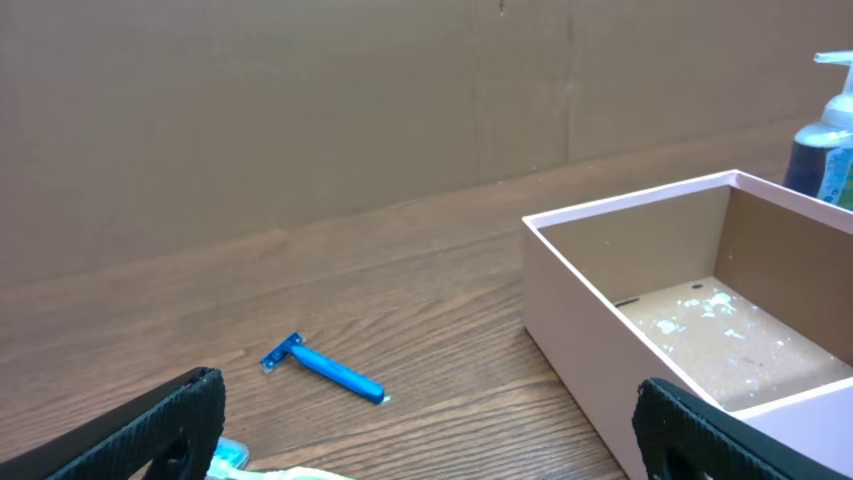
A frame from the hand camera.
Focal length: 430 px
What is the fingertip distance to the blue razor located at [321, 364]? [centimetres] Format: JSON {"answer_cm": 26.2}
